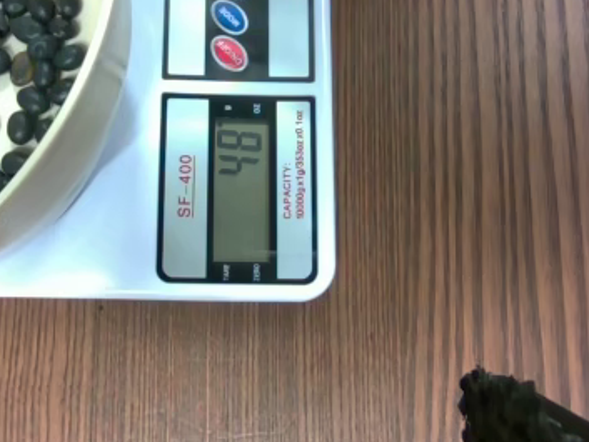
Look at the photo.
Operator: Note to self: check how much farther the spot at pixel (503, 90) is from the camera than the spot at pixel (232, 291). No need to be exact. Spell it out.
Robot: Three centimetres.
Operator: Length of the straight line joining the spot at pixel (503, 90) and the spot at pixel (576, 82)? No need to be exact. Spell it out.
Robot: Three centimetres.
Operator: how far away is the spot at pixel (50, 359) from the spot at pixel (561, 174)
No need to be exact. Spell it out.
Robot: Twenty-one centimetres.
